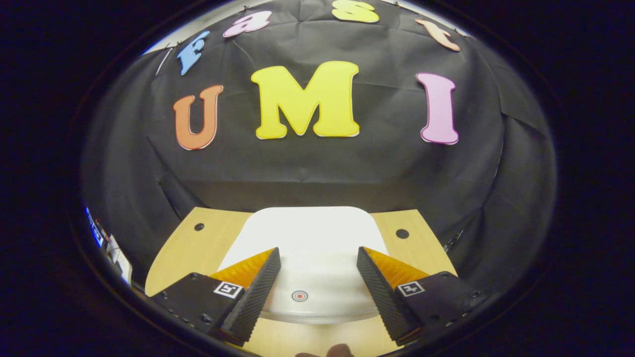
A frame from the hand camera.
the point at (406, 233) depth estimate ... 49.2 cm
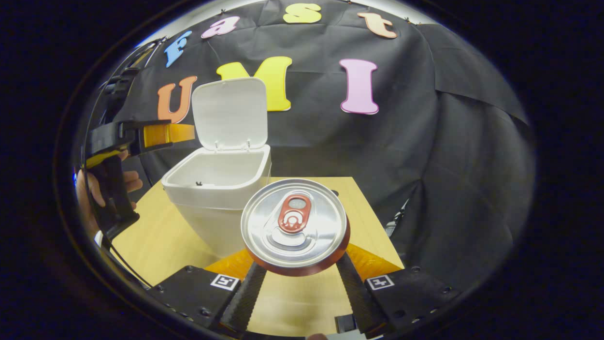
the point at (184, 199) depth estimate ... 19.7 cm
